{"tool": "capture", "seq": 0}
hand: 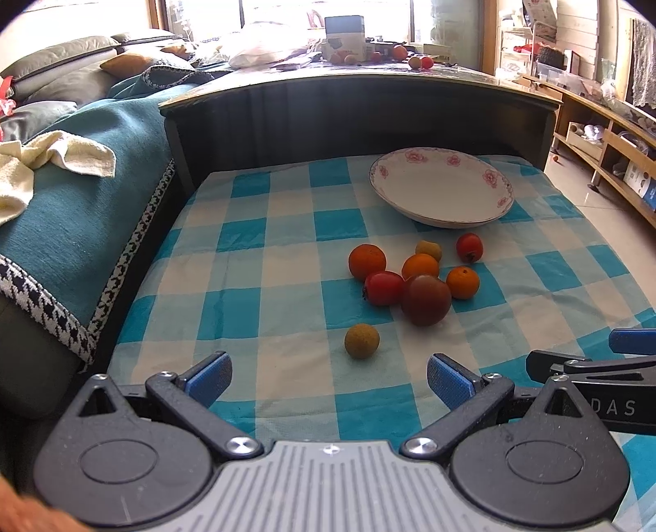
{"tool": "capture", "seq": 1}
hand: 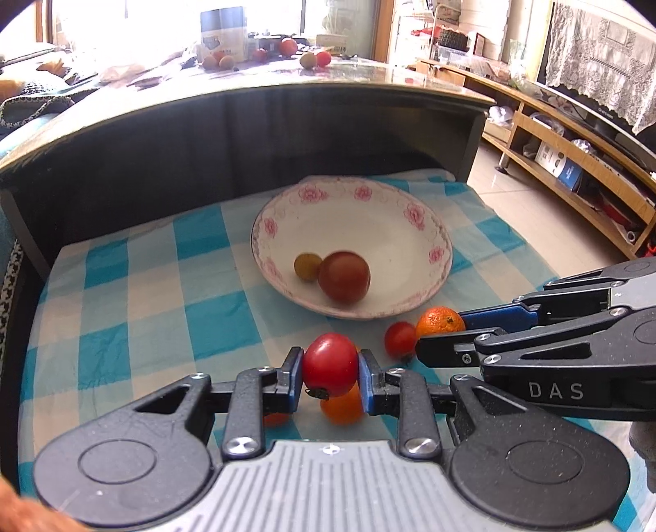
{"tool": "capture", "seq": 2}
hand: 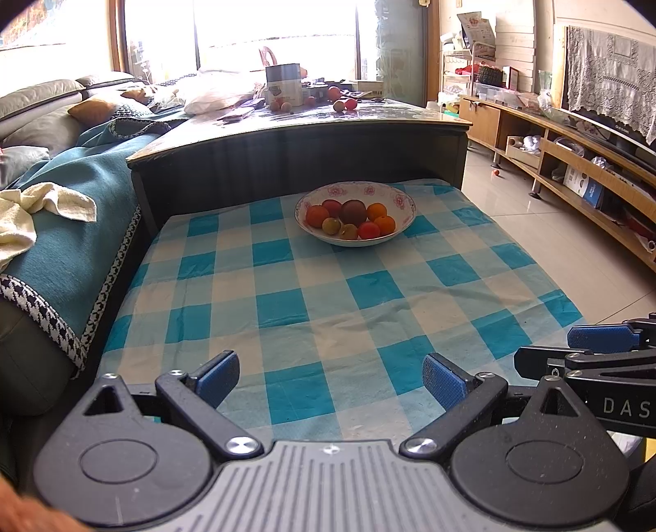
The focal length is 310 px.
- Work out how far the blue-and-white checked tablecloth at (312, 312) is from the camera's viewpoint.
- Around 13.4 inches.
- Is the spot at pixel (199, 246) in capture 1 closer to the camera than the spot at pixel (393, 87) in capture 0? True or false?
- True.
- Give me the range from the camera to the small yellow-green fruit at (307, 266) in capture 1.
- Around 9.8 inches.
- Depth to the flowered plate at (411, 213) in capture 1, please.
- Around 12.1 inches.
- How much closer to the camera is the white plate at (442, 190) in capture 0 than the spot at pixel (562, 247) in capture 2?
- 21.1 inches.
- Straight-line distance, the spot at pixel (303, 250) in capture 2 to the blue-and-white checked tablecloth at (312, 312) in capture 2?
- Around 4.8 inches.
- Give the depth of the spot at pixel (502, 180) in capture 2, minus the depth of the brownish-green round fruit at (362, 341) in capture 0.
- 45.5 inches.
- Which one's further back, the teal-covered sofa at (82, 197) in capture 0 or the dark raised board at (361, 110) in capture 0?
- The dark raised board.
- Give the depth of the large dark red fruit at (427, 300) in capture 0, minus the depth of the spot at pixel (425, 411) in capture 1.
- 5.9 inches.
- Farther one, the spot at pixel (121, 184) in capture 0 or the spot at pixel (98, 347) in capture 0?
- The spot at pixel (121, 184) in capture 0.
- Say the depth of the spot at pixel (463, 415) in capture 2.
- Around 2.7 inches.
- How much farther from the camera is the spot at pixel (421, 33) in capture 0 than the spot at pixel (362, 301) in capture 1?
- 66.5 inches.
